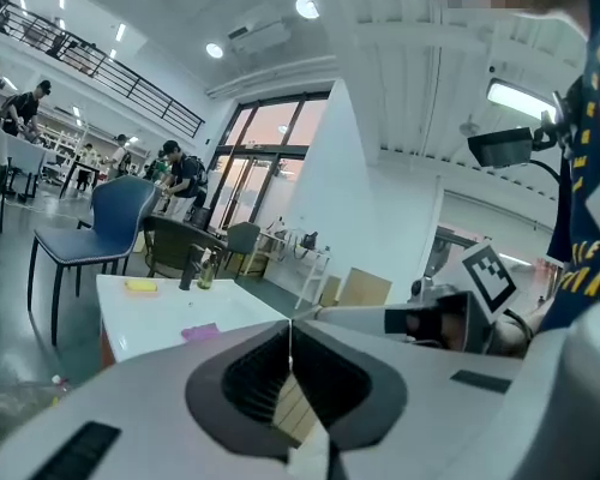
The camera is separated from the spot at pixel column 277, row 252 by 291 centimeters.
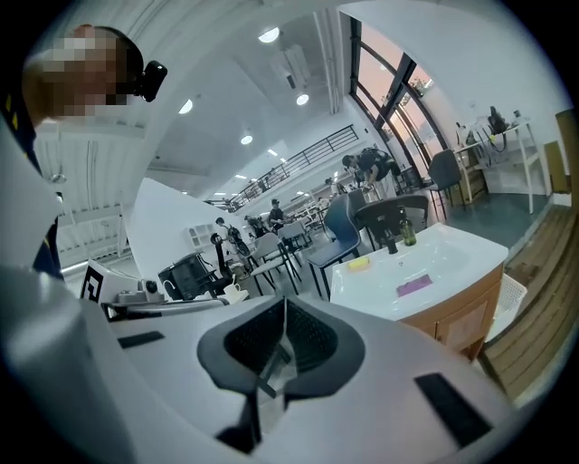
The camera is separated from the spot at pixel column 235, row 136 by 462 centimeters.
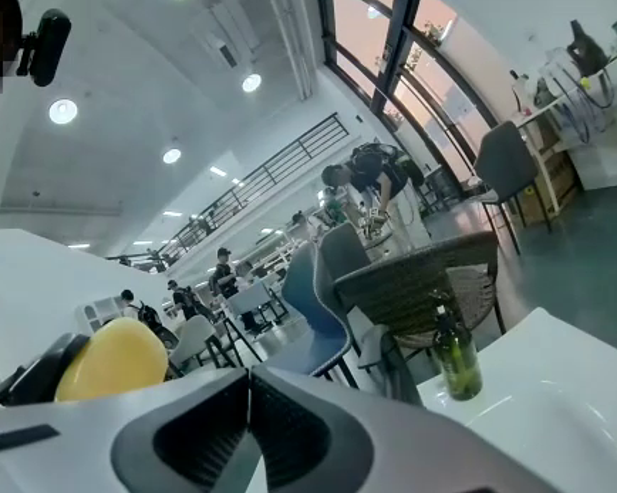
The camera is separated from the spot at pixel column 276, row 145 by 572 centimeters.
